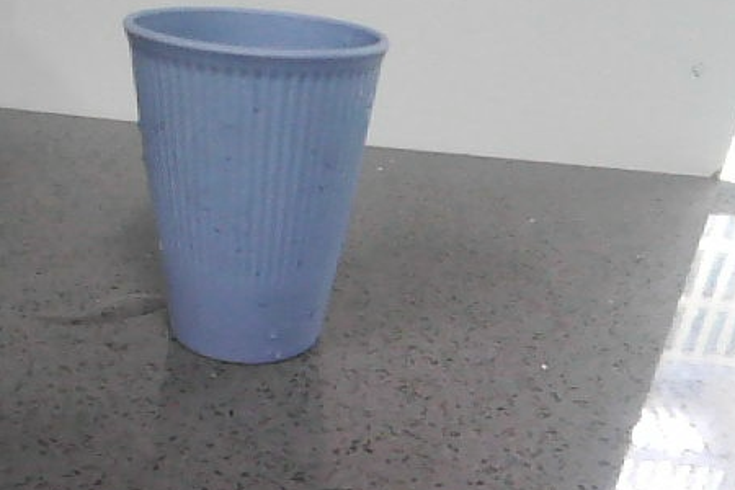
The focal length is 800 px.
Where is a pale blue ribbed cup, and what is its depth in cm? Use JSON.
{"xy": [252, 183], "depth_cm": 23.9}
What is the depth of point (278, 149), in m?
0.234
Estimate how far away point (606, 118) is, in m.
0.524
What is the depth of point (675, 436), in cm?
26.6
